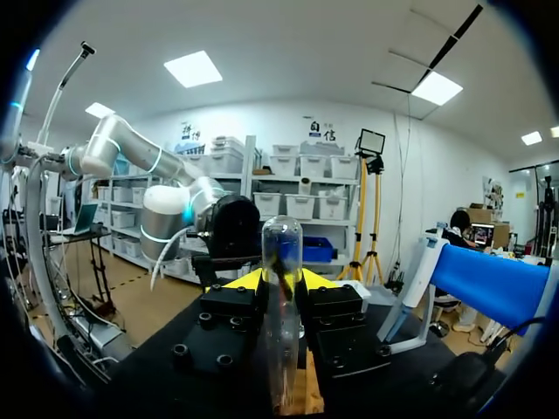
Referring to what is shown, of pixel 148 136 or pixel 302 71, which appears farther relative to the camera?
pixel 148 136

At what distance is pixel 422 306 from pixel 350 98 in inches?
113.50

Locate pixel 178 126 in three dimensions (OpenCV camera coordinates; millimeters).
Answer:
(-1768, -1313, 2556)

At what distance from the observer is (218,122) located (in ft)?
8.158

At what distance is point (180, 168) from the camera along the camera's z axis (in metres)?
0.604

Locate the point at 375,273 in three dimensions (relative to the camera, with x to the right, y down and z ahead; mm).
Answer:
(1234, 940, 2130)

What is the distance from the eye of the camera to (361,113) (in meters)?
2.311

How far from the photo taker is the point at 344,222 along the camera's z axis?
5.855 ft

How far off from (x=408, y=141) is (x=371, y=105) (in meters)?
0.791

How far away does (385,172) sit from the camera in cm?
224.4

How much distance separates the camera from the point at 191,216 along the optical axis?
1.148ft

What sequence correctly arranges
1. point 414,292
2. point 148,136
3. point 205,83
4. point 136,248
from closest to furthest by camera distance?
1. point 414,292
2. point 205,83
3. point 136,248
4. point 148,136

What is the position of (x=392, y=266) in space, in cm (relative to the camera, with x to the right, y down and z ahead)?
(154.5, 89.0, 216.5)

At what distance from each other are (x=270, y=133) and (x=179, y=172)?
2.002 metres

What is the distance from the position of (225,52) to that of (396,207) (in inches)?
112.77

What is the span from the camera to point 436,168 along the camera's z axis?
2.171 meters

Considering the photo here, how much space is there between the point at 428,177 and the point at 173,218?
3120 millimetres

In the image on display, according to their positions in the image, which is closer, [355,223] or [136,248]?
[355,223]

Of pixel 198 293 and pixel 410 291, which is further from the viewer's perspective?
pixel 198 293

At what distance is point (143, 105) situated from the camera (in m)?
2.192

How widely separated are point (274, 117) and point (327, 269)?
7.008 feet

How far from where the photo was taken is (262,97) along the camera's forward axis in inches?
94.62

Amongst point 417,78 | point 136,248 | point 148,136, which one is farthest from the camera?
point 148,136
